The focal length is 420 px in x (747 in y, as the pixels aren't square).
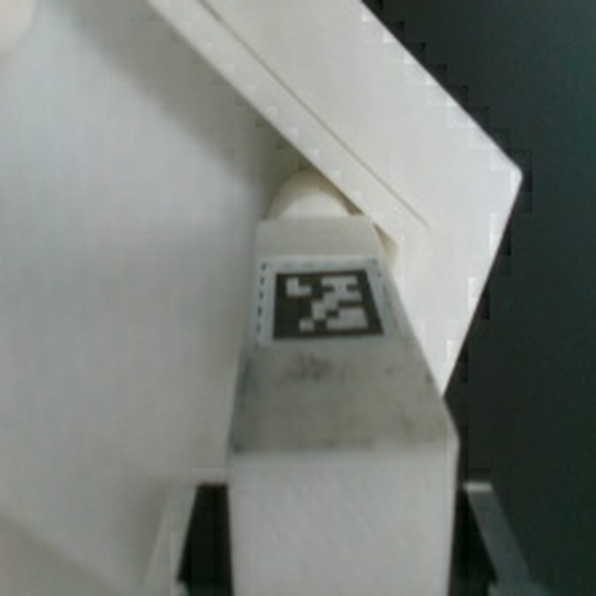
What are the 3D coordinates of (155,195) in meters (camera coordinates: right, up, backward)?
(-0.051, 0.019, -0.146)

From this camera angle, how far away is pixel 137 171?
0.475 feet

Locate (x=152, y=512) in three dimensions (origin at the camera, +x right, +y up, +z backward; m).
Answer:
(-0.059, -0.049, -0.166)

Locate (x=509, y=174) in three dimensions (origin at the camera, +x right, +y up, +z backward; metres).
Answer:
(0.060, 0.019, -0.122)

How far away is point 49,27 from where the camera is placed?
0.448 ft

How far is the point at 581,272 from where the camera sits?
15.8 centimetres

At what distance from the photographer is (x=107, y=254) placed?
14.9 centimetres

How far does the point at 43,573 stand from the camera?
0.556 feet

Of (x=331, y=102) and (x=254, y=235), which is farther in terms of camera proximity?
(x=254, y=235)

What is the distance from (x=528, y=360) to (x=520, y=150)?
46 millimetres

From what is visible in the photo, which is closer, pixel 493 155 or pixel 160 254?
pixel 493 155

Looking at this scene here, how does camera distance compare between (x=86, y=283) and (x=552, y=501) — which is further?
(x=552, y=501)

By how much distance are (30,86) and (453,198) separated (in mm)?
137

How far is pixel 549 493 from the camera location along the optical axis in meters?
0.173

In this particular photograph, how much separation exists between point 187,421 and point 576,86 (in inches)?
6.12

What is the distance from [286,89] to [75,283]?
89 millimetres

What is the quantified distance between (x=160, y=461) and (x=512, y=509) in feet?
0.466

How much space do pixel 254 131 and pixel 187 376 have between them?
57 mm

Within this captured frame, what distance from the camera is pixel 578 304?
160 millimetres

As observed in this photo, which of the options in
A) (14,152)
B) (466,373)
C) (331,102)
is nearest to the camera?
(331,102)

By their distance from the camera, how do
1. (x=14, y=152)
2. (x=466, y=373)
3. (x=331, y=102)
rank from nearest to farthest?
(x=331, y=102), (x=14, y=152), (x=466, y=373)

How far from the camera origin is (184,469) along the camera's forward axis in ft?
0.538

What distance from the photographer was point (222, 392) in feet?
0.522
